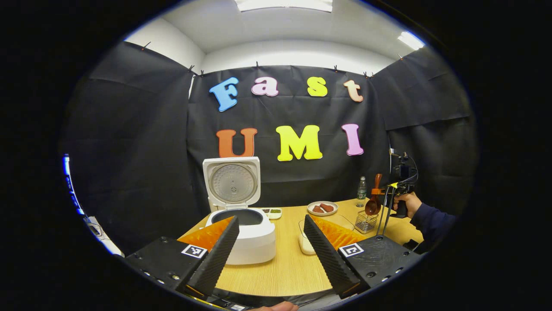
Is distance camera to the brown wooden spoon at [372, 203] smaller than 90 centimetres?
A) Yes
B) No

A) Yes

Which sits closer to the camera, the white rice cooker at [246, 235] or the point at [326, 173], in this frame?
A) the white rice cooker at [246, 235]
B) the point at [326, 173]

A) the white rice cooker at [246, 235]

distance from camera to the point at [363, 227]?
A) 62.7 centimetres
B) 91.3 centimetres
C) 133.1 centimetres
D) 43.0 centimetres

D) 43.0 centimetres

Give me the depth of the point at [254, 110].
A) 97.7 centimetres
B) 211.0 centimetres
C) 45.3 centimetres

A) 97.7 centimetres

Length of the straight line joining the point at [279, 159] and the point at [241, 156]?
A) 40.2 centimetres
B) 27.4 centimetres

B) 27.4 centimetres

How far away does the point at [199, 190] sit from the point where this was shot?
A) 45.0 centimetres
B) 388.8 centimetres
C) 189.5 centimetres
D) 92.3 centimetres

D) 92.3 centimetres

